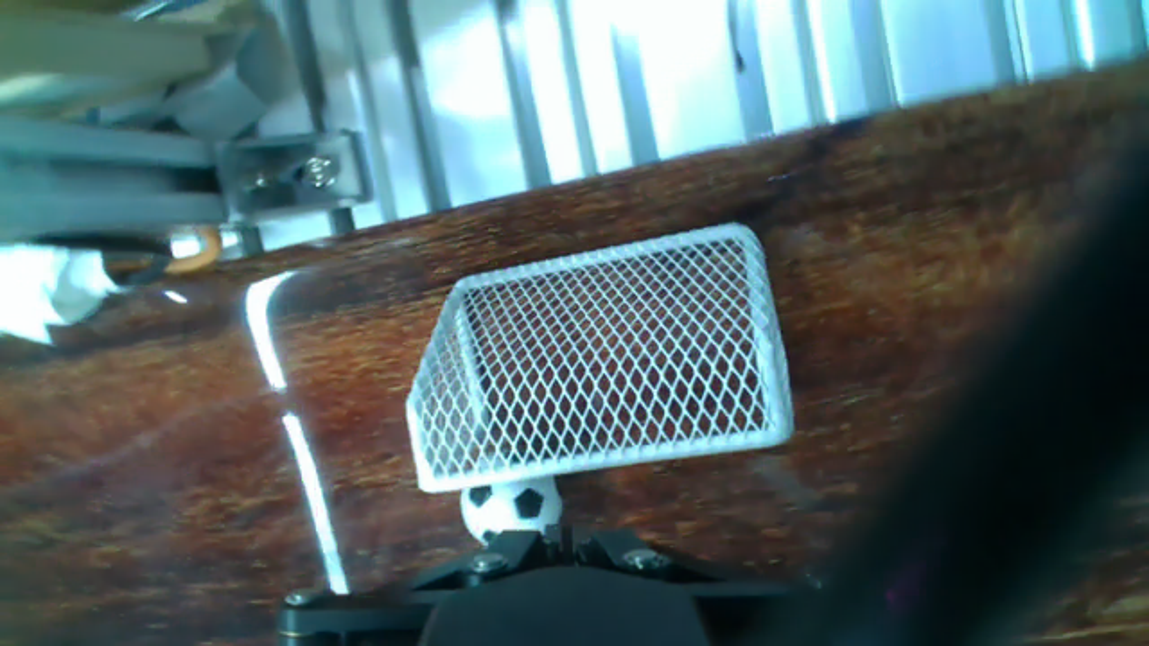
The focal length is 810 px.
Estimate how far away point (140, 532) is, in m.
0.36
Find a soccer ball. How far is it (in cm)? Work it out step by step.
Position in the image: (512, 505)
Edges: (463, 518), (561, 499)
Apparent size = sqrt((561 - 463)^2 + (518 - 499)^2) = 100 px
Actual size ≈ 3.6 cm
Distance from the camera = focal length * actual size / apparent size = 810 * 3.6 / 100 = 29.2 cm
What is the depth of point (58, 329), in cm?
35.5
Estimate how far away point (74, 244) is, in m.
0.24
